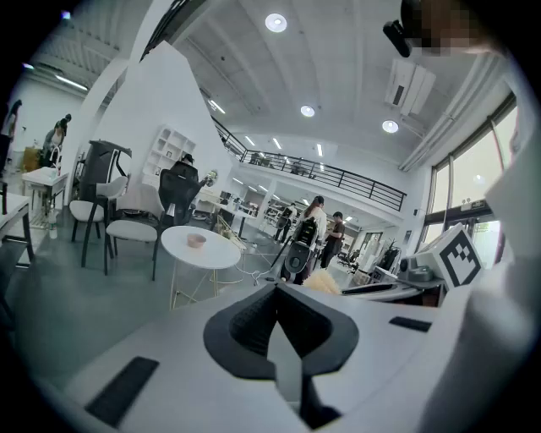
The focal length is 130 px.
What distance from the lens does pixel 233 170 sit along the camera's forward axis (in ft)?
19.66

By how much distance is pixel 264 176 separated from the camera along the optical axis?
17.952 ft

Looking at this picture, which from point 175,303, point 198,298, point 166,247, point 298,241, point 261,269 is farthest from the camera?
point 261,269

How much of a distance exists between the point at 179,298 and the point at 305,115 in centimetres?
574.5

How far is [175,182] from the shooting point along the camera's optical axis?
1310mm

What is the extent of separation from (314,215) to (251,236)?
2.56 m

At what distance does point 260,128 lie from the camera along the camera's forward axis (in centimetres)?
511.0

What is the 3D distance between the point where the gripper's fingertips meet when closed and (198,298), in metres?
1.34

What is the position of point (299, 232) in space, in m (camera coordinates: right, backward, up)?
(0.416, -1.894, -0.205)

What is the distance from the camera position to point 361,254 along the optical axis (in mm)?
5307

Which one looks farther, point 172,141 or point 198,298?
point 172,141

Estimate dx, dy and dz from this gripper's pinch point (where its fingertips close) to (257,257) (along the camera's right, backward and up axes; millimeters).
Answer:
(-316, -2503, -749)

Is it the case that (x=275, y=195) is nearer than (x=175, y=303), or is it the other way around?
(x=175, y=303)

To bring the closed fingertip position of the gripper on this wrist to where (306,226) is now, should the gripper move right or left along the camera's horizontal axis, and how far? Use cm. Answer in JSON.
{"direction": "right", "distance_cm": 49.9}

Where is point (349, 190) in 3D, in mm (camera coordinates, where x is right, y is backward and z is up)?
(2829, -4199, 1053)

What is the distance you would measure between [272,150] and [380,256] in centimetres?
639.8

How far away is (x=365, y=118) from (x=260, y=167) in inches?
177.89

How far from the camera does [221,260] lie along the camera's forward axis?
0.66 m

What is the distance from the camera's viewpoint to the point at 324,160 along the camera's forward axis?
197.43 inches

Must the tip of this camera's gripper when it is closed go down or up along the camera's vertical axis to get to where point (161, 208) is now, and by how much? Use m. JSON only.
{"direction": "up", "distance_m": 0.162}

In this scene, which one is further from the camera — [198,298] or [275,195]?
[275,195]

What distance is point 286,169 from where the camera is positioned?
5.35m

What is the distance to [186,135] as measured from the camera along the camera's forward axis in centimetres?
257.2

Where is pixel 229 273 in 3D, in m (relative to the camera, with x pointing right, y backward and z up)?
(-0.598, -1.669, -0.762)

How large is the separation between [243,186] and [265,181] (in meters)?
1.19

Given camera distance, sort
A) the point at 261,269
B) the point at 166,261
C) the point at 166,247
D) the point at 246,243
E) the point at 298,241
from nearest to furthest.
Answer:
the point at 166,247 → the point at 166,261 → the point at 298,241 → the point at 261,269 → the point at 246,243

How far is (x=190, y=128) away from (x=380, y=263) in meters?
6.78
